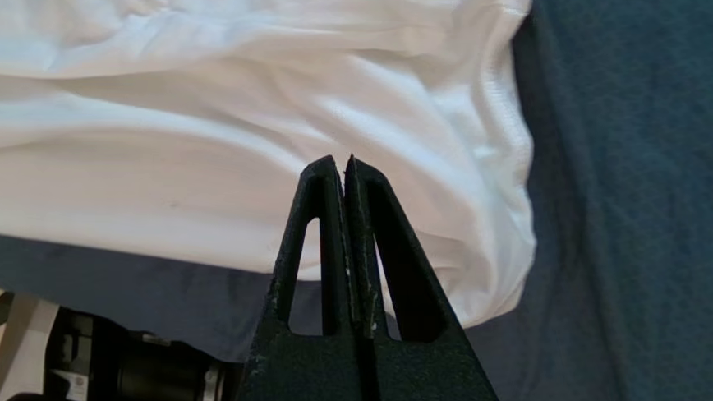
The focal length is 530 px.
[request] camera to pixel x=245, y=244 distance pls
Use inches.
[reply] 13 in
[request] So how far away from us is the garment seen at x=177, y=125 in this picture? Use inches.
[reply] 12 in
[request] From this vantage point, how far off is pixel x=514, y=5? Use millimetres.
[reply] 293 mm
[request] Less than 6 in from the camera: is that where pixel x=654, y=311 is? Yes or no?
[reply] no
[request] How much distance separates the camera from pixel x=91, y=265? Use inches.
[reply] 15 in
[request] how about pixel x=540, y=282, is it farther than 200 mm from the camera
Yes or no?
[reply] yes
